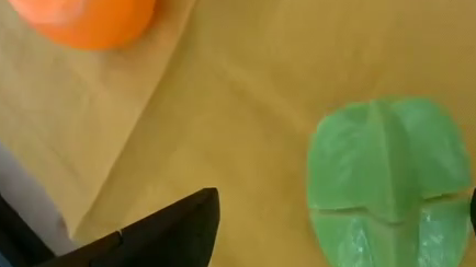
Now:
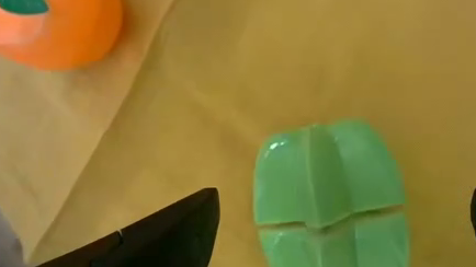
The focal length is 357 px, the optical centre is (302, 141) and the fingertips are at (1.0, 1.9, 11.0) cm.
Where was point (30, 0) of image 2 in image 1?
out of view
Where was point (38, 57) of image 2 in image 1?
[78, 36]
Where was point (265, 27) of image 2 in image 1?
[302, 2]
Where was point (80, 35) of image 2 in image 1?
[118, 13]
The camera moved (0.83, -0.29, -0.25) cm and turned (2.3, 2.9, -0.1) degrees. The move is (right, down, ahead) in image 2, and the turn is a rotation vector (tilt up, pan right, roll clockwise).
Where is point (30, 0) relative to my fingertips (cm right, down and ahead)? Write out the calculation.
In image 1: out of view, so can't triangulate
Depth: about 12.2 cm
Right of the camera: about -9.5 cm
Down from the camera: about -4.9 cm
Offset = (right, down, depth) - fingertips = (-9.5, -4.9, 12.2) - (1.0, 1.9, 11.0) = (-10.5, -6.8, 1.2) cm
Between the fingers? no
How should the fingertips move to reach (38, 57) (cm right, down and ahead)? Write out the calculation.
In image 1: (78, 36)
Lens distortion: small
Corrected for the turn = (78, 36) rotated by (-2.3, -2.9, 0.1) degrees = (55, 48)
Shift in x = 55 - 38 = 17 px
Pixels from centre = 55 - 302 = -247 px
Depth = (focal length * move right - pixels from centre * move ahead) / shift = (357 * 0.83 - (-247) * (-0.25)) / 17 = (296.31 - 61.75) / 17 = 234.56 / 17 = 13.8 cm
Right of the camera: about -10.4 cm
Down from the camera: about -3.3 cm
Offset = (right, down, depth) - fingertips = (-10.4, -3.3, 13.8) - (1.0, 1.9, 11.0) = (-11.4, -5.2, 2.8) cm
Between the fingers? no
